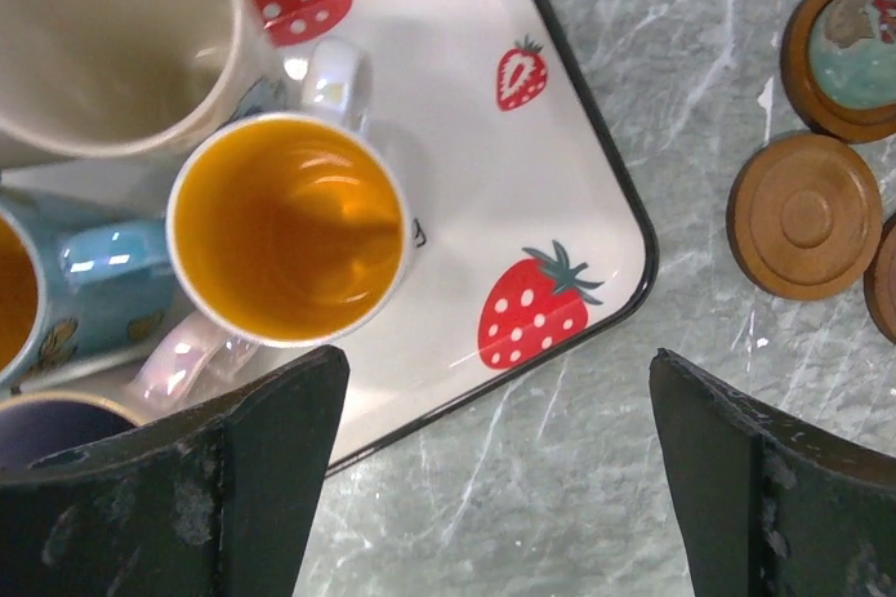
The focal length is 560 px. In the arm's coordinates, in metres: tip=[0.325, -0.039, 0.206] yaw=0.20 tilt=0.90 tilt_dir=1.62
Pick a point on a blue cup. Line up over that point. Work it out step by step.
Blue cup: at (74, 275)
Spot straight below the gripper: (451, 318)
Gap right in the image ≈ -0.149 m
Gap up in the image ≈ 0.022 m
Image right, in the arm's axes = (cos(yaw), sin(yaw)) = (cos(0.20), sin(0.20)) = (0.980, 0.199)
Image up, in the arm's axes = (-sin(yaw), cos(yaw)) = (-0.199, 0.980)
Move = gap right · image right + gap up · image up = -0.149 · (0.980, 0.199) + 0.022 · (-0.199, 0.980) = (-0.150, -0.008) m
Goal = tip + move = (0.325, -0.039) + (-0.150, -0.008) = (0.175, -0.047) m
Distance to move = √((-0.150)² + (-0.008)²) = 0.150 m
Lined up already (within 0.02 m)? 0.150 ≥ 0.02, so no
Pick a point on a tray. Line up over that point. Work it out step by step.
Tray: at (506, 161)
Spot straight below the gripper: (451, 318)
Gap right in the image ≈ 0.030 m
Gap up in the image ≈ 0.095 m
Image right, in the arm's axes = (cos(yaw), sin(yaw)) = (cos(0.20), sin(0.20)) = (0.980, 0.199)
Image up, in the arm's axes = (-sin(yaw), cos(yaw)) = (-0.199, 0.980)
Move = gap right · image right + gap up · image up = 0.030 · (0.980, 0.199) + 0.095 · (-0.199, 0.980) = (0.010, 0.099) m
Goal = tip + move = (0.325, -0.039) + (0.010, 0.099) = (0.335, 0.060) m
Distance to move = √(0.010² + 0.099²) = 0.100 m
Lined up already (within 0.02 m)? 0.100 ≥ 0.02, so no
